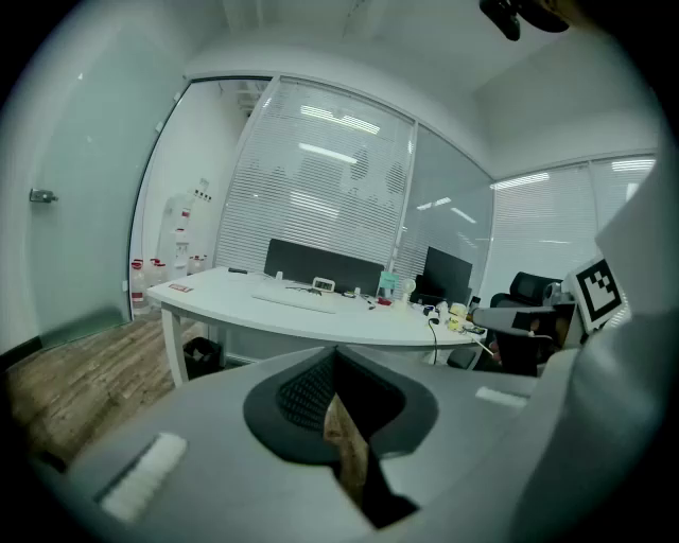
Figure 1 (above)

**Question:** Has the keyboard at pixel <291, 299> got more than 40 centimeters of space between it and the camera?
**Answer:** Yes

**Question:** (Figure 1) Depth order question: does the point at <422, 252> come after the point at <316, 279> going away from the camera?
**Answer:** Yes

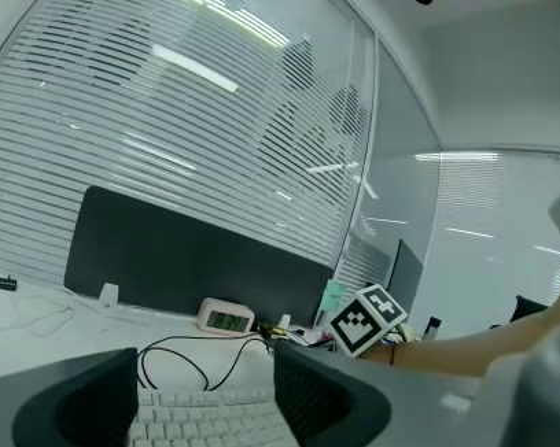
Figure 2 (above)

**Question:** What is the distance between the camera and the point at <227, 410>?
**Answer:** Roughly 19.4 centimeters

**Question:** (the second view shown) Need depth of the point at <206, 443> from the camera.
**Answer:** Roughly 13.9 centimeters

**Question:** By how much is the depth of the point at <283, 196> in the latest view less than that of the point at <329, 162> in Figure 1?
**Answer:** 33.8 centimeters

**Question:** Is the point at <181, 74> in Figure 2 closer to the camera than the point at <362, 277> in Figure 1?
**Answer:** Yes

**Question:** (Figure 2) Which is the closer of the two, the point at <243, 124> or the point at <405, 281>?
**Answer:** The point at <243, 124>

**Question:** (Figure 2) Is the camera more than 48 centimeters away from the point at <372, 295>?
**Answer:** No

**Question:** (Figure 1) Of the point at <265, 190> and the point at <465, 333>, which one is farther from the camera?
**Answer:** The point at <265, 190>

